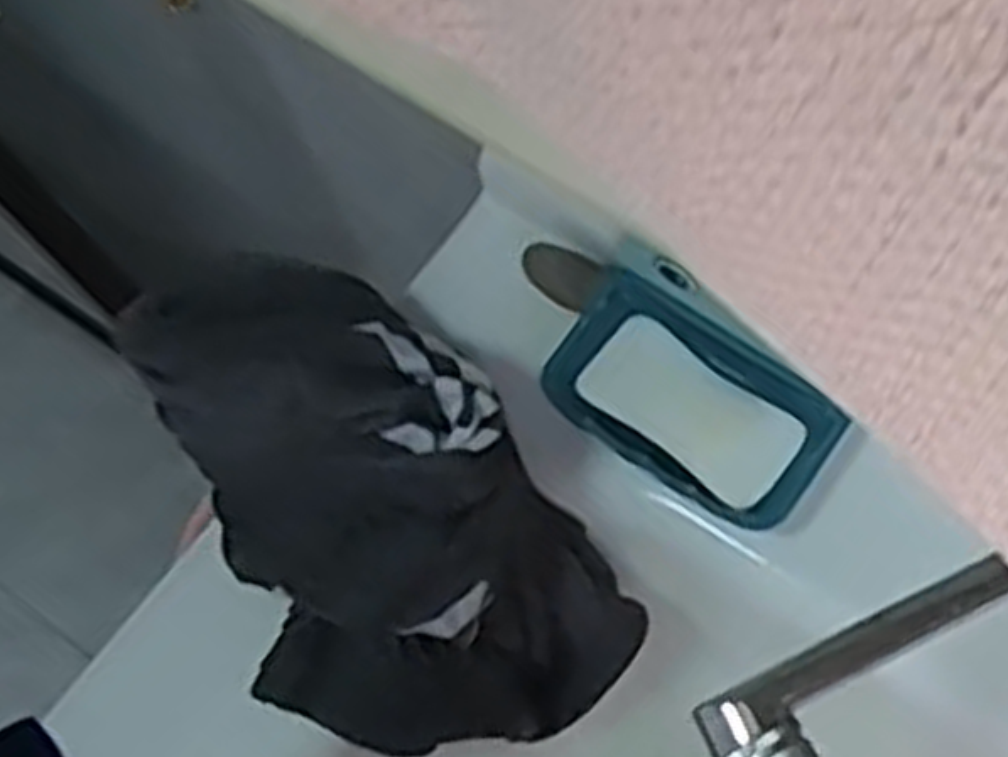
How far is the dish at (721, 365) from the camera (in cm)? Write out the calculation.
Edge pixels: (573, 325), (816, 480)
Physical size: about 13.2 cm
Size in pixels = sqrt((816 - 573)^2 + (480 - 325)^2) = 288 px
Focal length: about 1330 px
Depth = focal length * physical size / size in pixels = 1330 * 13.2 / 288 = 61.0 cm
